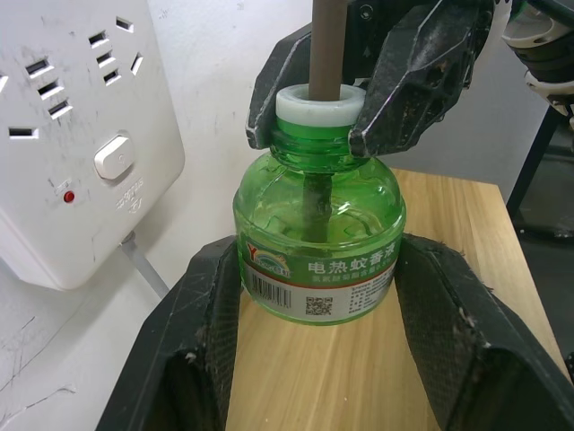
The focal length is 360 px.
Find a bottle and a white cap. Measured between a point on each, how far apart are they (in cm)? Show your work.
Bottle: at (319, 211), depth ≈ 7.8 cm
White cap: at (293, 108), depth ≈ 7.2 cm
Offset in the image plane ≈ 2.2 cm
Depth offset = 7.8 - 7.2 = 0.6 cm
Straight-line distance = sqrt(offset in the image plane^2 + depth offset^2) = sqrt(2.2^2 + 0.6^2) = 2.3 cm
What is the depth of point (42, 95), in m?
0.105
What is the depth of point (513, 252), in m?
0.416
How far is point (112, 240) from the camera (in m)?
0.144
